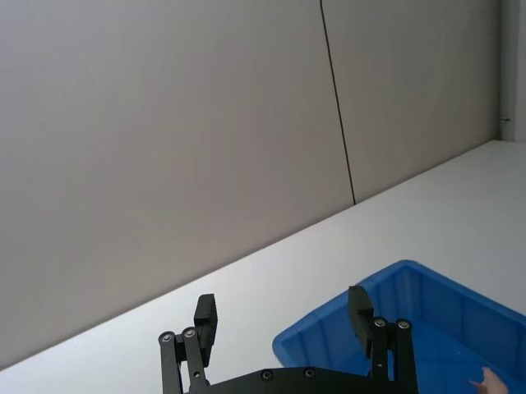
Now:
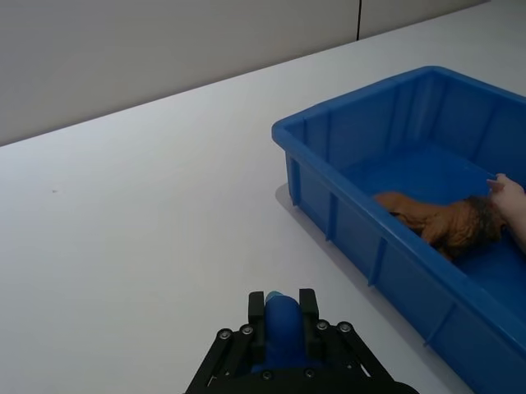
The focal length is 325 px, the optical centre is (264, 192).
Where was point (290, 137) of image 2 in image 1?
[285, 358]
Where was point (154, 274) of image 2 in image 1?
out of view
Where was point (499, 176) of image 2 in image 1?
[484, 370]
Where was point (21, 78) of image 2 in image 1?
[81, 286]
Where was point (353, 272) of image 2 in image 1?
out of view
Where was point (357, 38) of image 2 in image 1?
[354, 203]
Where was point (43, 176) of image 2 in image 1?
[89, 379]
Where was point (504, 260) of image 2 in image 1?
out of view
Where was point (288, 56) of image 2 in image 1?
[296, 228]
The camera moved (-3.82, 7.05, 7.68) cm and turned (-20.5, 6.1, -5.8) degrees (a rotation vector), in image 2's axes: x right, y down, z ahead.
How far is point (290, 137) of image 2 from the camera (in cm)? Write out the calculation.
Match in image 1: (285, 358)
Lens distortion: small
Corrected for the turn = (285, 358) rotated by (20.5, -6.1, 5.8) degrees = (240, 229)
Shift in y = 229 - 137 = 92 px
Pixels from centre = 229 - 192 = 37 px
Depth = (focal length × move down - pixels from centre × move ahead) / shift = (325 × 7.05 - 37 × 7.68) / 92 = (2291.25 - 284.16) / 92 = 2007.09 / 92 = 21.8 cm
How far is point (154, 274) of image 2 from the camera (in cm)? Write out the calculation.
Match in image 1: out of view, so can't triangulate
Depth by eye ≈ 23.1 cm
